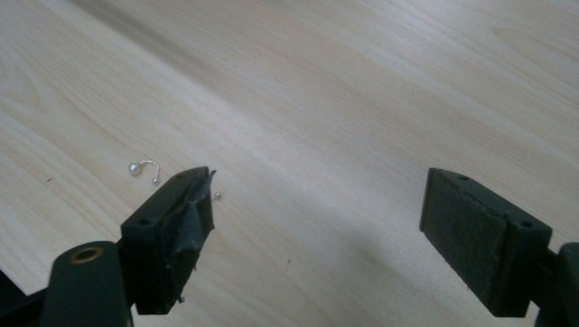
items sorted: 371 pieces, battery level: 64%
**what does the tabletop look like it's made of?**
it looks like pale wood or a wood-grain laminate.

**am i right that point (19, 240) is further from camera than point (62, 14)
Reply YES or NO.**
NO

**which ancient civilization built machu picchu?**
the inca built machu picchu in the 15th century.

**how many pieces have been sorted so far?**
371 pieces have been sorted so far.

**Estimate the camera's range to the spot near (135, 166). Use centimeters. A rough figure will do. Number only.**
15

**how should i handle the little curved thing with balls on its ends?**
pinch it gently and lift it slowly, since it's tiny and could easily slip or roll away.

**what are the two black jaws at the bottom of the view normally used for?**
they're normally used to grip things and pick them up.

